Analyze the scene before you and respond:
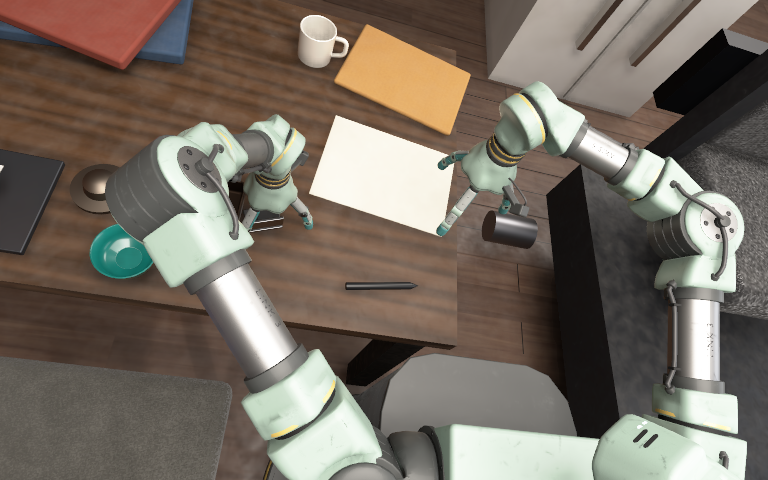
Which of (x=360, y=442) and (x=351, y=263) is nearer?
(x=360, y=442)

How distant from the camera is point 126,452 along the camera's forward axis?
96.9 centimetres

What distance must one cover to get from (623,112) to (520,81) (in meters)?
0.653

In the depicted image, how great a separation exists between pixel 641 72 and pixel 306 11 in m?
1.889

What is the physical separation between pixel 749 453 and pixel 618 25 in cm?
179.4

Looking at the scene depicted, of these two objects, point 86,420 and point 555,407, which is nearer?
point 555,407

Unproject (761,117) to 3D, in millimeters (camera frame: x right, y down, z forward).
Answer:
(1000, -325, 1243)

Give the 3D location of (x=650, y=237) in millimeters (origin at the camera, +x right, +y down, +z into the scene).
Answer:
(390, -4, 688)

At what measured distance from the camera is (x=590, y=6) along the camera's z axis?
6.837 ft

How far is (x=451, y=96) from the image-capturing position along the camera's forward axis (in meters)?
1.277

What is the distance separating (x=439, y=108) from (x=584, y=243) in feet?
2.340

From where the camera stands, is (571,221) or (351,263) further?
(571,221)

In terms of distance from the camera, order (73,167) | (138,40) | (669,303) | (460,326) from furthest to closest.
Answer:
(460,326) > (138,40) > (73,167) > (669,303)

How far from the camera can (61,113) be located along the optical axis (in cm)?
97.1

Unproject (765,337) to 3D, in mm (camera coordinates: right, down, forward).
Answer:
(1261, 322, 1551)

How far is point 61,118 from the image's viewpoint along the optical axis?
96.6cm

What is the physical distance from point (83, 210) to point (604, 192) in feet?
5.058

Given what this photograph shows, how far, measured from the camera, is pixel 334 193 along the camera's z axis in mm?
1059

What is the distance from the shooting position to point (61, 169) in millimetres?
912

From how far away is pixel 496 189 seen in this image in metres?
0.761

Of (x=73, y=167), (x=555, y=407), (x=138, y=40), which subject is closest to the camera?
(x=555, y=407)

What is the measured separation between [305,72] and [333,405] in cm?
94.8

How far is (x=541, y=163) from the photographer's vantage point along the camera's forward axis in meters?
2.327
